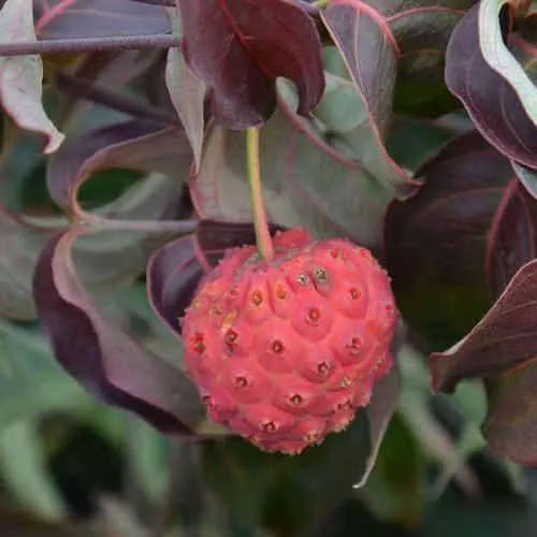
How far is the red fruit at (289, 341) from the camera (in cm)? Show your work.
Edges: (294, 228), (294, 454)
Actual size: about 2.5 cm
Size in the image = 454 - 228 = 226 px
Focal length: about 2240 px
Distance = focal length * actual size / size in the image = 2240 * 2.5 / 226 = 24.8 cm
